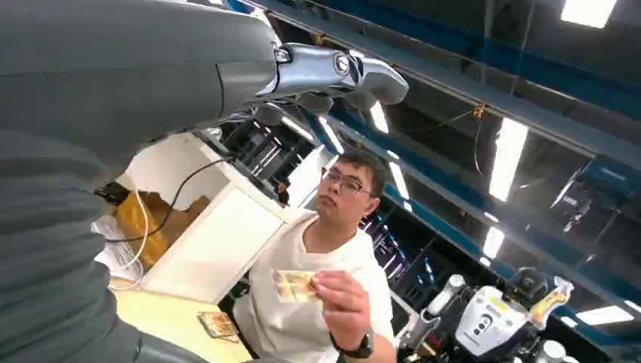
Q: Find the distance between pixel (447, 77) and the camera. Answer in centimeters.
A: 258.6
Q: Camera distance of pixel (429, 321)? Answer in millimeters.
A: 1980
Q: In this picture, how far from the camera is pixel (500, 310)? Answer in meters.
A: 1.756
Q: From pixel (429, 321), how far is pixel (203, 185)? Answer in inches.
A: 67.0
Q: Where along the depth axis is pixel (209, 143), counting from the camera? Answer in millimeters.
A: 655
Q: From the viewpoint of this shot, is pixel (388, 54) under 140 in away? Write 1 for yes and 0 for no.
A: 1
